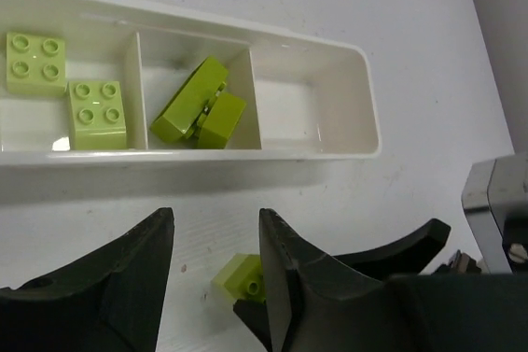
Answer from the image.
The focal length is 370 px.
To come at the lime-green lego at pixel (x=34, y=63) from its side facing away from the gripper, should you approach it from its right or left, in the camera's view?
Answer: left
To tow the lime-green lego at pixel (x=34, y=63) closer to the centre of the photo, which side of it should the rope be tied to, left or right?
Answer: right
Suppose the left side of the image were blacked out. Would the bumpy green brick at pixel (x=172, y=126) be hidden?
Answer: yes
